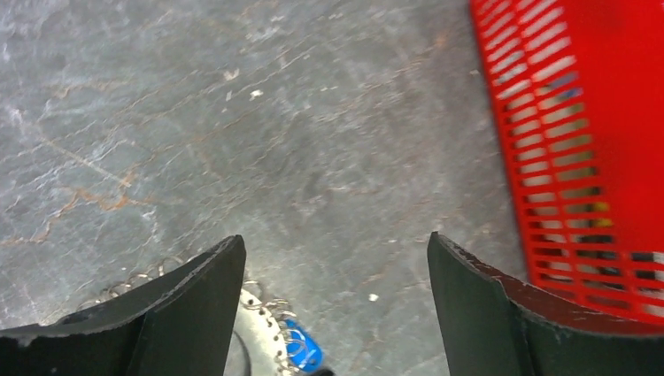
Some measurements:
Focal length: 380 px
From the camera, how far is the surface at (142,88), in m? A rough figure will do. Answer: It's roughly 0.29 metres from the lens.
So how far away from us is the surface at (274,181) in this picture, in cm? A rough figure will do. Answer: Its depth is about 32 centimetres.
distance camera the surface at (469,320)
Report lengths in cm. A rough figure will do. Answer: I'd estimate 10 centimetres.
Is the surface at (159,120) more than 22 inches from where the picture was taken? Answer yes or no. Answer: no
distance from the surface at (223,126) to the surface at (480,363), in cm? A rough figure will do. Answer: About 26 centimetres, straight-line.
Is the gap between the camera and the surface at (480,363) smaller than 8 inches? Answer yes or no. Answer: yes
